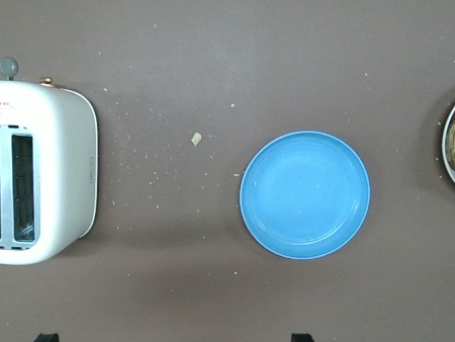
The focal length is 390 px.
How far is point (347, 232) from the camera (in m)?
0.611
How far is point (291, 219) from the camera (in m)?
0.622
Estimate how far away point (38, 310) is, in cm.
66.2
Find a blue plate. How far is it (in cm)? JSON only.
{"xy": [304, 184], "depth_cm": 61.3}
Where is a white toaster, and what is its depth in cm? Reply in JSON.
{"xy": [21, 178], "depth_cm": 48.2}
